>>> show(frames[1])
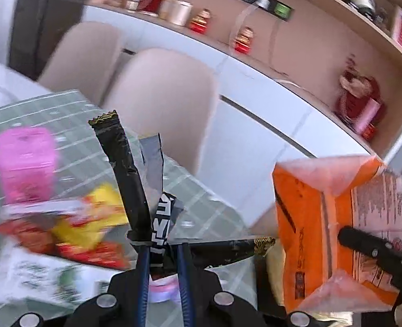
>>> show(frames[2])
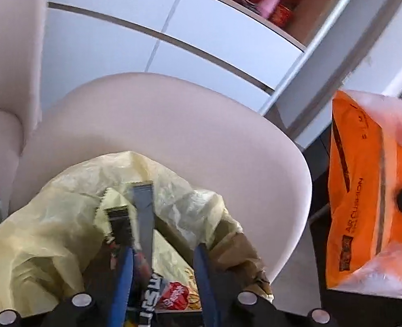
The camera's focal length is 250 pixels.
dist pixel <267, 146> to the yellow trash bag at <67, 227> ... 9.0 in
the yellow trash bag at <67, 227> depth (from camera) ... 5.5 in
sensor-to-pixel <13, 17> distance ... 17.9 in
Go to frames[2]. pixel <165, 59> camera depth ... 30.0 in
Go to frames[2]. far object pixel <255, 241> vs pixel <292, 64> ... Pixel <292, 64>
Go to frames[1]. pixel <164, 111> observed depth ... 37.7 in
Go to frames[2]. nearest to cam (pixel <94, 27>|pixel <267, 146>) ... Pixel <267, 146>
